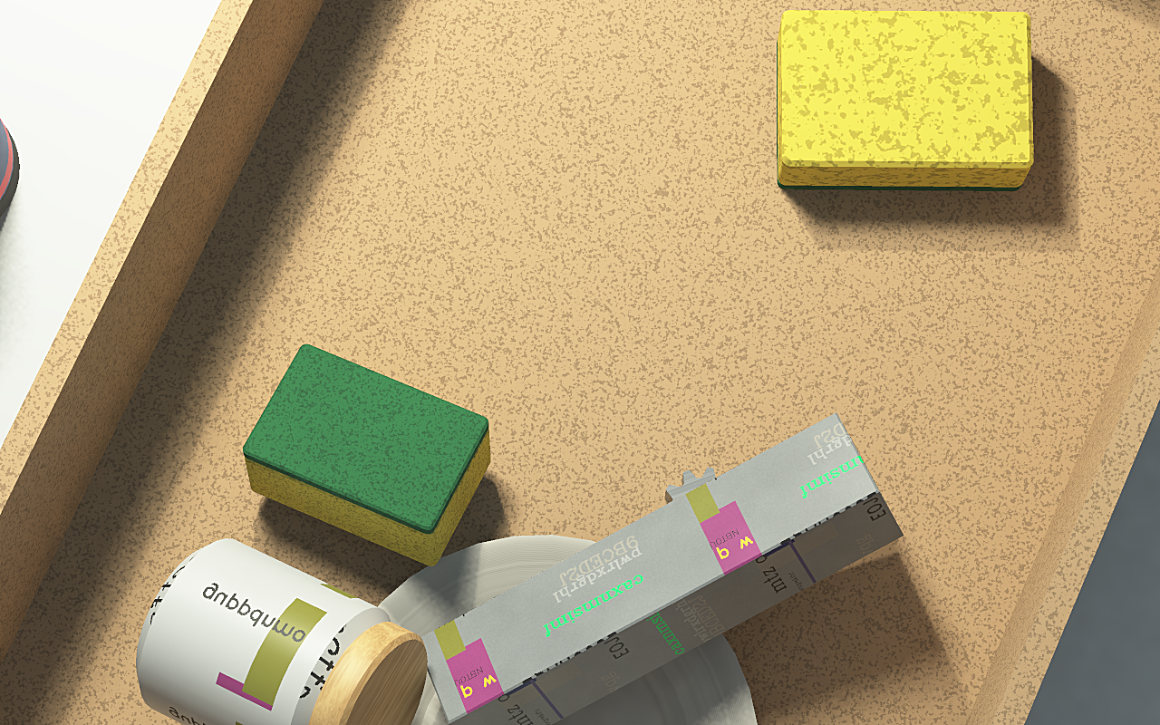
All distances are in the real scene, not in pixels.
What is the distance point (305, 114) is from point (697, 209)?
0.573 ft

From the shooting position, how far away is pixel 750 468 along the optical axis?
122.0cm

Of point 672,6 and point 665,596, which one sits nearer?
point 665,596

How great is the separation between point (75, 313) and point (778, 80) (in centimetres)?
32.2

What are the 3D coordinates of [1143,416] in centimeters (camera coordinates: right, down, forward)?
(21.7, 2.1, 117.1)

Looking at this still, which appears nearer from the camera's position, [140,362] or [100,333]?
[100,333]

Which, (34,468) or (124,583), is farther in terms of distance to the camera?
(124,583)

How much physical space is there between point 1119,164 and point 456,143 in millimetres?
287

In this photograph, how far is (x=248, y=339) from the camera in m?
1.298

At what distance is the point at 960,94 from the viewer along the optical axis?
127.6 cm

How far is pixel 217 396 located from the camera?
1.293m

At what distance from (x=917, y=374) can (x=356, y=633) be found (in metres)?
0.274

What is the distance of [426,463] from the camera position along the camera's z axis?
1235 mm

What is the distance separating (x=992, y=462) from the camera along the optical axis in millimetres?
1286

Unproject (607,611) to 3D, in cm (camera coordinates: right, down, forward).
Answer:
(1.1, 9.9, 120.9)

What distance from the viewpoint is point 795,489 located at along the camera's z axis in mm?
1208

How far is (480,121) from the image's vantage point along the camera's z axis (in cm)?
131.7
